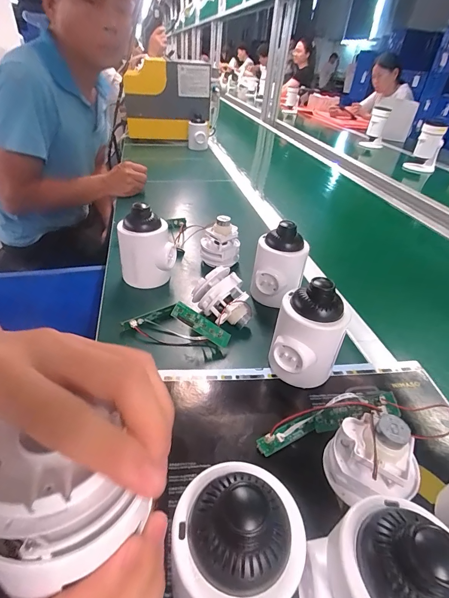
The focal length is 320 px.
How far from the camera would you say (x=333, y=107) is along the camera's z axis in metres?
2.218

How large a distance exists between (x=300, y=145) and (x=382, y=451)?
63.42 inches

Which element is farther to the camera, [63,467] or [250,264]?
[250,264]

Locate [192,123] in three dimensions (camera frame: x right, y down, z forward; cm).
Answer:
(-13.0, -70.6, 129.1)

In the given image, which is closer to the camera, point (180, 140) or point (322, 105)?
point (180, 140)

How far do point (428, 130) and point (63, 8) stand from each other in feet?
3.719

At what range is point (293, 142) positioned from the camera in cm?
165.7

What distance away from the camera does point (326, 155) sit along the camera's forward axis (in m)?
1.462

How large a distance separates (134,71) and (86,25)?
760 millimetres

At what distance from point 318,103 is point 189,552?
2888 millimetres

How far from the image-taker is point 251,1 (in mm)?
1785

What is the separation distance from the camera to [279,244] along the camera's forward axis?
1.488 ft

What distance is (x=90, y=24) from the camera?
0.655m

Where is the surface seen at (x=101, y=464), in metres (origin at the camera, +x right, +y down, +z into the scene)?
(-0.045, 0.060, 0.116)

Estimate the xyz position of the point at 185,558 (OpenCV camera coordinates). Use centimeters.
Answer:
(-2.0, 13.5, 16.7)

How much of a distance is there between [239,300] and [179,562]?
0.303 metres

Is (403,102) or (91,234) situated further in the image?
(403,102)

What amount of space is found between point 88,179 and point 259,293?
0.640m

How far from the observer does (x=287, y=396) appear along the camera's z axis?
0.384 metres

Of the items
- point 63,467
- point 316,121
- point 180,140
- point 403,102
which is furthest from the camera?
point 316,121

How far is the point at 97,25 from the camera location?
0.649 metres

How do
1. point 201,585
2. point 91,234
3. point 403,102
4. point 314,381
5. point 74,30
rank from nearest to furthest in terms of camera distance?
point 201,585, point 314,381, point 74,30, point 91,234, point 403,102

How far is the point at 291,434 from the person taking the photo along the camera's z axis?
1.048 feet
